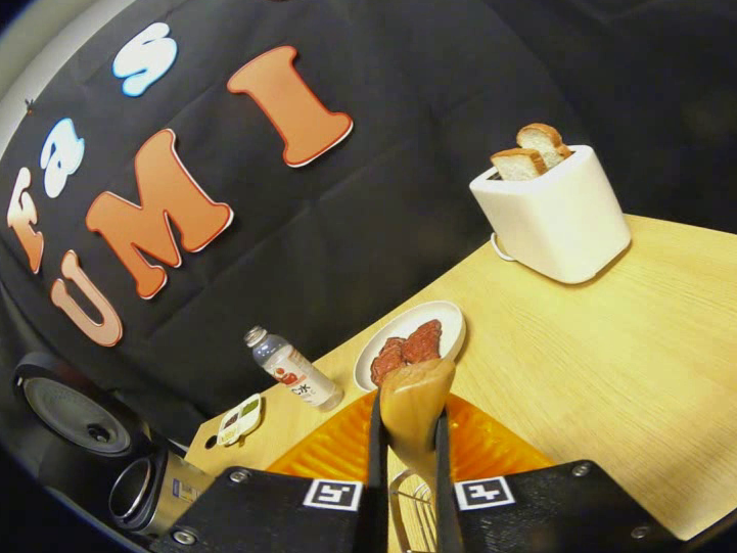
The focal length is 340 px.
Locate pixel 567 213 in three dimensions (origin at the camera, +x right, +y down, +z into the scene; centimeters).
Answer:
(21.0, -7.3, 29.0)

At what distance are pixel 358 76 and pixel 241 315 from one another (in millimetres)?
656

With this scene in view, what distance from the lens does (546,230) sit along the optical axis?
0.31 metres

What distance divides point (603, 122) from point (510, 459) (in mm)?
774

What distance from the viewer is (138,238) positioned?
632 millimetres

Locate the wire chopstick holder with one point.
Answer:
[418, 515]

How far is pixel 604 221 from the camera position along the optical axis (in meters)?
0.29

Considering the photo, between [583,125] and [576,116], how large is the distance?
31 millimetres

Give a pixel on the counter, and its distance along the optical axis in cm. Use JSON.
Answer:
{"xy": [669, 362], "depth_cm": 17.2}

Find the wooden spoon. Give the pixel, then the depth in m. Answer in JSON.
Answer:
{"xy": [415, 403], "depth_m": 0.094}

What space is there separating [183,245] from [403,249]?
0.50 m

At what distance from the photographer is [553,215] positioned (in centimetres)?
29.6

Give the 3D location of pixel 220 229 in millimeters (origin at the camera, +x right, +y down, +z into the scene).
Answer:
(-325, -107, 647)

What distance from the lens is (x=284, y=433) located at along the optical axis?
49.9 centimetres

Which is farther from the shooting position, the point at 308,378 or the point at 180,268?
the point at 180,268

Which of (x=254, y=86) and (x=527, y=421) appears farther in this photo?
(x=254, y=86)

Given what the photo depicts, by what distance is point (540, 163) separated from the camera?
11.81 inches

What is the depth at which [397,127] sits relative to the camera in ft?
1.97

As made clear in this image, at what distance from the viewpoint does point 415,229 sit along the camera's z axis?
2.229 ft

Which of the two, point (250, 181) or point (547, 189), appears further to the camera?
point (250, 181)
